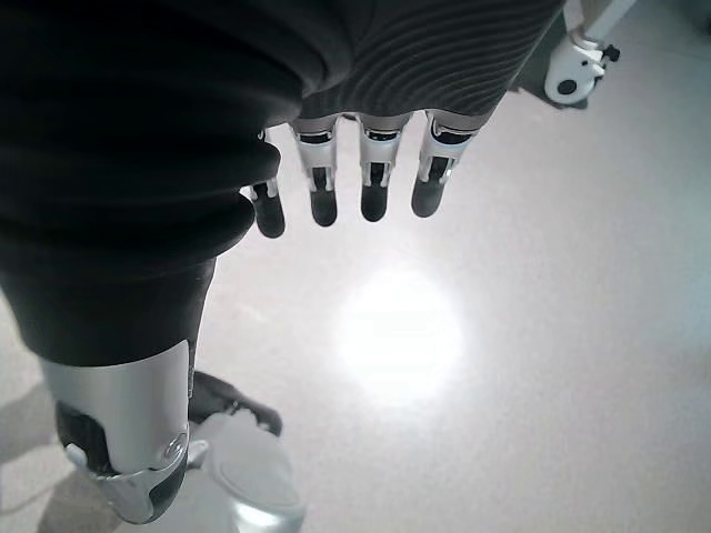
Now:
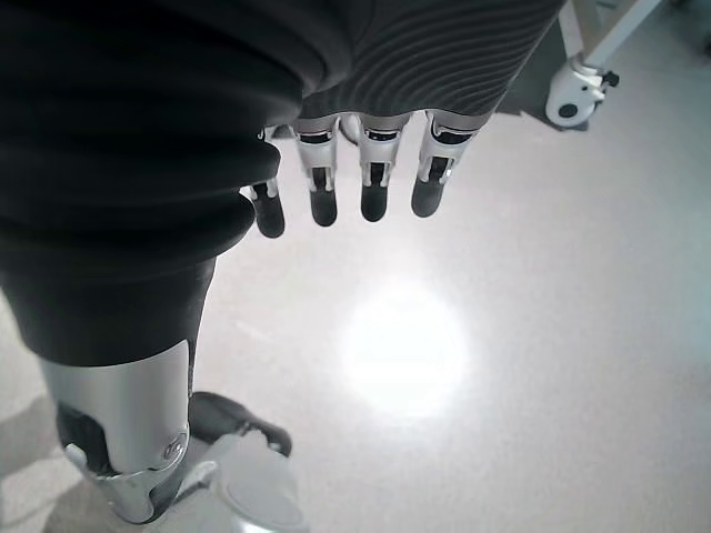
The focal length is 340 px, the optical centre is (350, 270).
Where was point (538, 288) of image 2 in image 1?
[533, 269]
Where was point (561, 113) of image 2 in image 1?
[560, 90]
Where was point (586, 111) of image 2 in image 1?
[585, 88]
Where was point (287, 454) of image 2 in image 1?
[277, 434]
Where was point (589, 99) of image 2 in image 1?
[589, 74]
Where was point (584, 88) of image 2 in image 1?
[584, 62]
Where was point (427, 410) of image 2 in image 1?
[419, 391]
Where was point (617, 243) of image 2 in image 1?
[614, 224]
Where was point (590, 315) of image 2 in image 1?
[585, 297]
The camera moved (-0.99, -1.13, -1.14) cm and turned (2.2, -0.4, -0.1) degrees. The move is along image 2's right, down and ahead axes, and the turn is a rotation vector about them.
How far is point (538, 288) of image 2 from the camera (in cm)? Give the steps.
Same point in image 1: (533, 269)
Lens distortion: small
Corrected for the turn = (533, 269) rotated by (-2.2, 0.4, 0.1) degrees = (536, 282)
Parallax in y = 282 - 288 = -6 px, too small to triangulate
Depth ~ 66.3 cm
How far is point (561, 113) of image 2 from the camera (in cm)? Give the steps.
Same point in image 1: (560, 90)
Lens distortion: small
Corrected for the turn = (560, 90) rotated by (-2.2, 0.4, 0.1) degrees = (560, 106)
Parallax in y = 106 - 113 = -7 px, too small to triangulate
Depth ~ 78.6 cm
